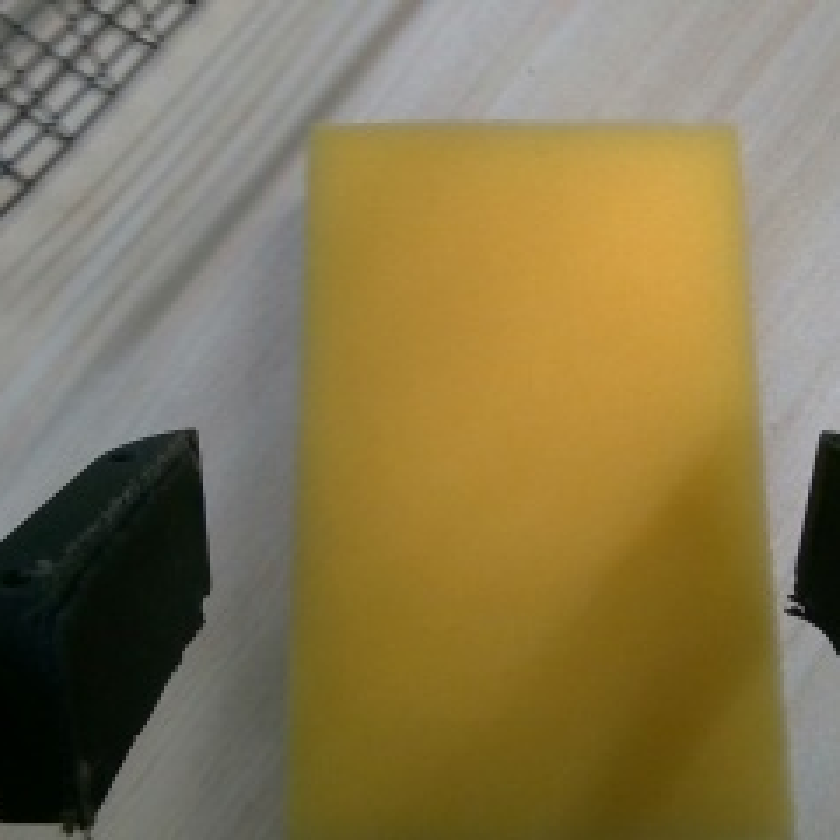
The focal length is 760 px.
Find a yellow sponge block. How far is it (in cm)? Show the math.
Position in the image: (537, 642)
Endpoints: (302, 483), (757, 483)
Size in pixels = 757 - 302 = 455 px
Real size ≈ 6.5 cm
Distance = focal length * real size / size in pixels = 760 * 6.5 / 455 = 10.9 cm
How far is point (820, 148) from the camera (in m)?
0.153
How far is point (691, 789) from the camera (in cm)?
10.3
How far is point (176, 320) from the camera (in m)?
0.147
